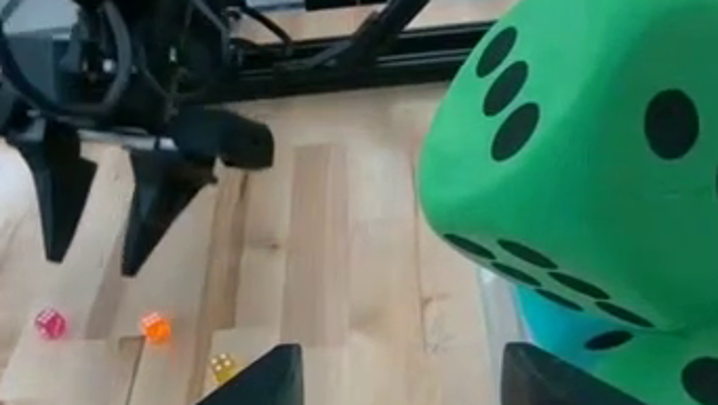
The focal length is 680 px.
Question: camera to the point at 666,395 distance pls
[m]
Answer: About 0.180 meters

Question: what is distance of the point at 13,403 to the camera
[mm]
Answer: About 394 millimeters

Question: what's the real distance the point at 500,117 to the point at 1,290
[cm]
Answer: About 42.3 centimeters

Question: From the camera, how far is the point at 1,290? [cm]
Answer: About 47.4 centimeters

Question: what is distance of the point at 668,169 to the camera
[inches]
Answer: About 6.4 inches

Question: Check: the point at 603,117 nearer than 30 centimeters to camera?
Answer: Yes

